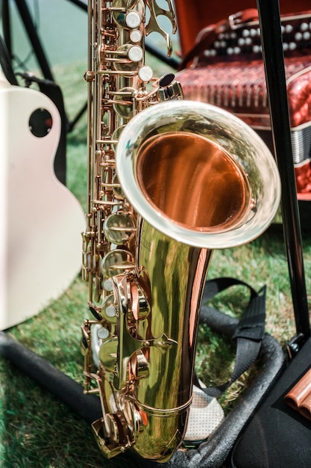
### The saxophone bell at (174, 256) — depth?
Roughly 23.6 inches.

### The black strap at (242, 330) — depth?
Roughly 31.1 inches.

